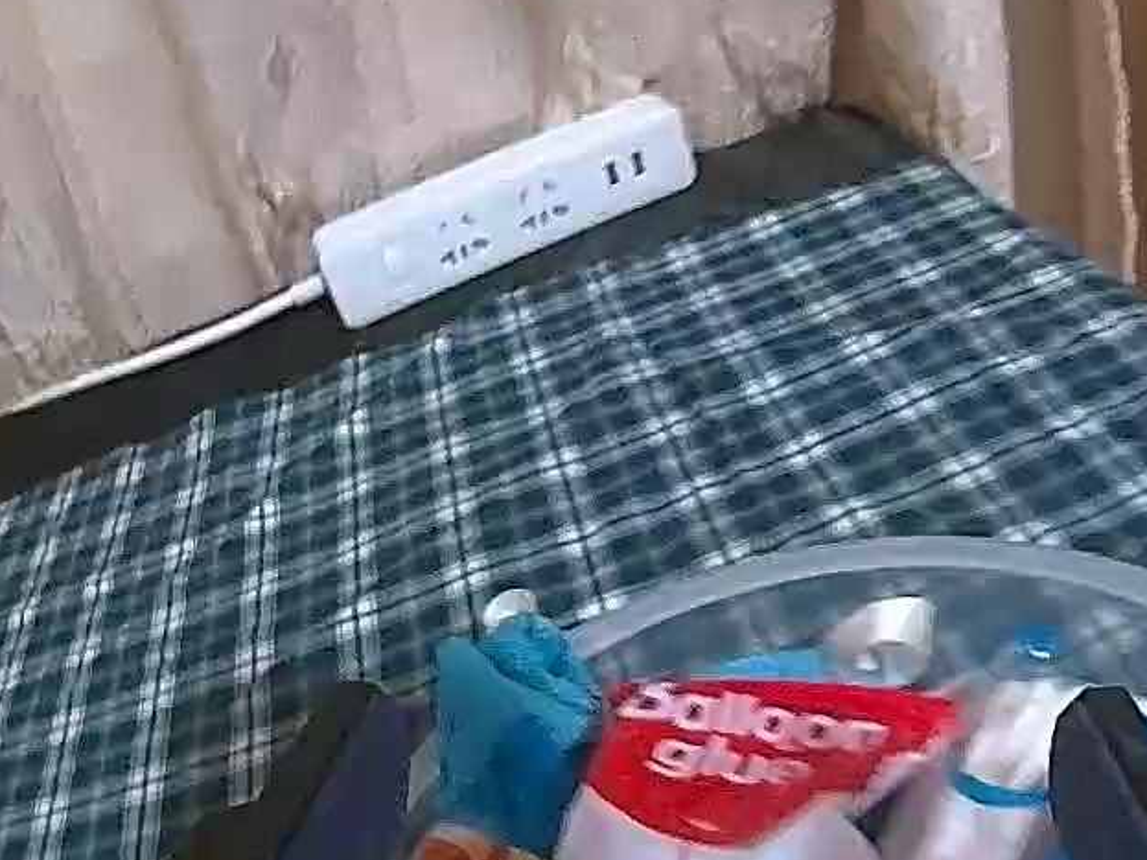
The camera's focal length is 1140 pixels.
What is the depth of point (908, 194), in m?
0.49
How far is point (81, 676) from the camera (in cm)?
34.7
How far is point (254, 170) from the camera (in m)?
0.51
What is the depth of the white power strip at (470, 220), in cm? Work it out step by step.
Actual size: about 18.6 cm
Endpoints: (325, 283), (683, 129)
Size in pixels = sqrt((683 - 325)^2 + (283 - 129)^2) = 390 px
Depth = focal length * actual size / size in pixels = 1140 * 18.6 / 390 = 54.4 cm
